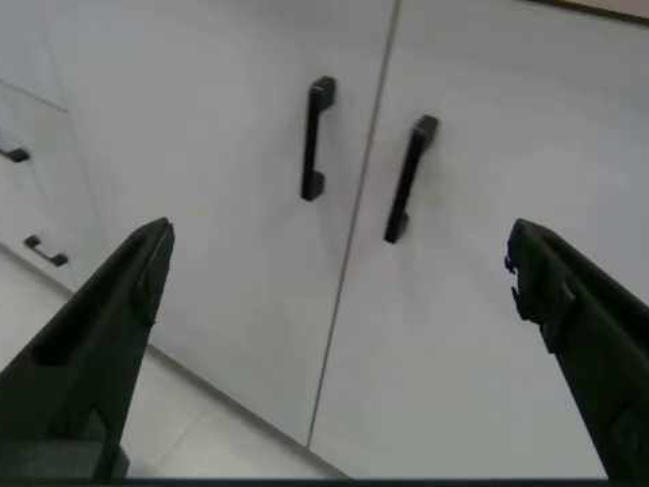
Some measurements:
### At which pixel can you see any door handles, and how far away, in centimeters?
403,187, 29.4 centimetres

### Please give distance of pixel 388,191 from pixel 76,111. Answer in centimeters. Just the number.
39.7

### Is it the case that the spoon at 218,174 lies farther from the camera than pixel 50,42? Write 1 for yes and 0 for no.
Not in view.

### How far away does pixel 565,135 sit from the point where this was shot in centimeters? Just the number.
25.0

